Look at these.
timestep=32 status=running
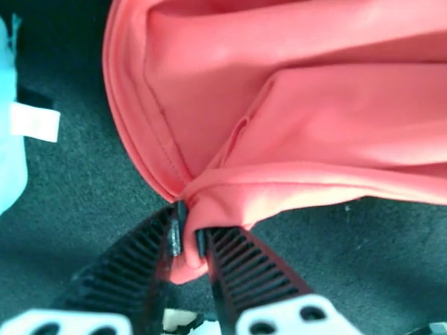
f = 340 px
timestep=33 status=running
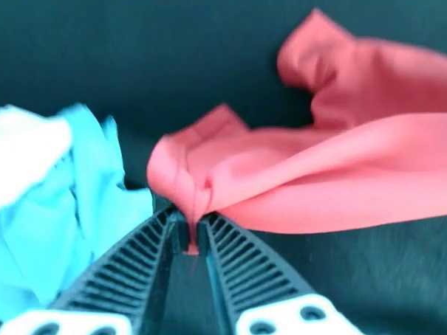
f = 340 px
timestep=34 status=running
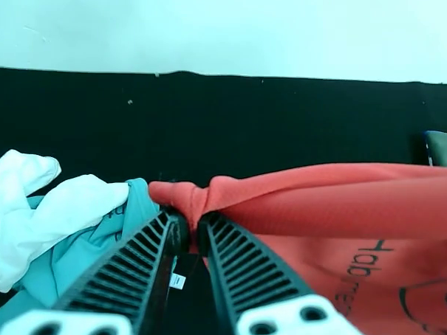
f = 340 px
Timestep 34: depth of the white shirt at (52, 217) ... 14.8 in
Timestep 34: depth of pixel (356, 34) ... 20.7 in
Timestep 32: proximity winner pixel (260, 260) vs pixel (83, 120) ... Pixel (260, 260)
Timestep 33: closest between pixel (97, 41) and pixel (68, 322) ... Pixel (68, 322)
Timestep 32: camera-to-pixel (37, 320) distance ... 2.8 in
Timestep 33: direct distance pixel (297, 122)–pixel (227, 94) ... 3.1 in
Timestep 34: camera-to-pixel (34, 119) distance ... 19.7 in
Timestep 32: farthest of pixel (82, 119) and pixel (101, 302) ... Pixel (82, 119)
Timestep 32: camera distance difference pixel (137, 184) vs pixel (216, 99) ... 1.5 in
